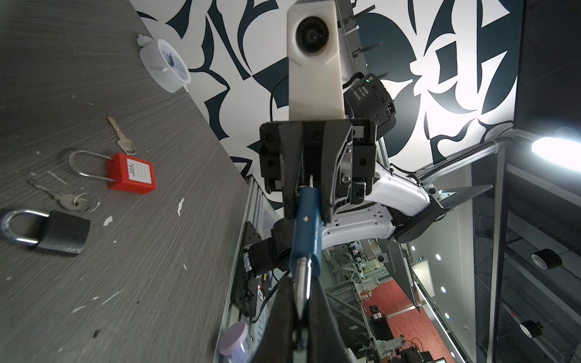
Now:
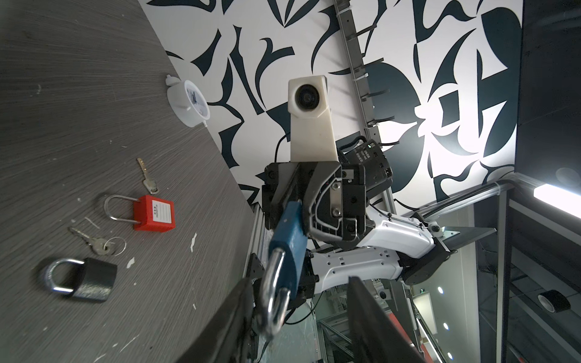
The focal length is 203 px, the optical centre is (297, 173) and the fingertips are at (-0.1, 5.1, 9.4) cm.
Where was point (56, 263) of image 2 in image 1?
[13, 213]
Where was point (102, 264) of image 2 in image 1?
[70, 218]
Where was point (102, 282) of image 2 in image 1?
[71, 235]
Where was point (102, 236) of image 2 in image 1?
[71, 192]
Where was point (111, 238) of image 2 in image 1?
[81, 194]
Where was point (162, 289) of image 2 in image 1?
[147, 249]
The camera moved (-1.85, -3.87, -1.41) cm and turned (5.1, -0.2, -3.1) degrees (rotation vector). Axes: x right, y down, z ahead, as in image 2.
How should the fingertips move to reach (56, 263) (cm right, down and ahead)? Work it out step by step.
Match in image 1: (13, 213)
Lens distortion: small
Without the rotation = (13, 213) rotated by (-5.1, 0.2, 3.1) degrees = (8, 216)
Disparity in x = 8 - 56 = -48 px
Pixels from centre = 8 - 297 = -289 px
Depth = (focal length · move right - pixels from centre · move ahead) / disparity = (203 · (-1.85) - (-289) · (-1.41)) / (-48) = (-375.55 - 407.49) / (-48) = -783.04 / (-48) = 16.3 cm
Right of the camera ≈ -19.3 cm
Down from the camera ≈ 6.8 cm
From the fingertips = (right, down, depth) - fingertips = (-19.3, 6.8, 16.3) - (-0.1, 5.1, 9.4) = (-19.2, 1.7, 6.9) cm
Between the fingers? no
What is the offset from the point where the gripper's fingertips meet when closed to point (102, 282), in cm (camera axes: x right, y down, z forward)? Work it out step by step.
Match in image 1: (71, 235)
Lens distortion: small, but non-square pixels can throw off triangulation
Depth by eye ≈ 18.9 cm
Right of the camera ≈ -18.2 cm
Down from the camera ≈ 9.4 cm
From the fingertips = (right, down, depth) - fingertips = (-18.2, 9.4, 18.9) - (-0.1, 5.1, 9.4) = (-18.1, 4.3, 9.5) cm
Between the fingers? no
